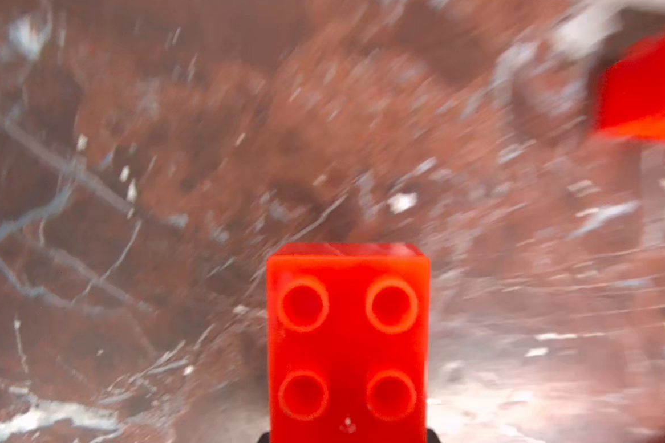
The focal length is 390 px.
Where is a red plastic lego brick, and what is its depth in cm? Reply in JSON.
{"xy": [348, 296], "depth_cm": 7.1}
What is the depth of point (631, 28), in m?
0.122
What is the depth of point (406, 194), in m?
0.124
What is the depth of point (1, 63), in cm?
11.7
